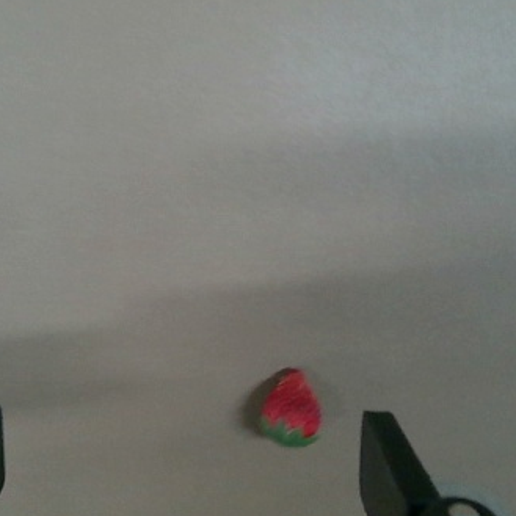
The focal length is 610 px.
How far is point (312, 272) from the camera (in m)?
0.317
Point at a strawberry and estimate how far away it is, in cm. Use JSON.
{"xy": [290, 411], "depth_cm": 30.0}
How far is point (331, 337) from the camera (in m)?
0.323
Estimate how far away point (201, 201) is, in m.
0.302
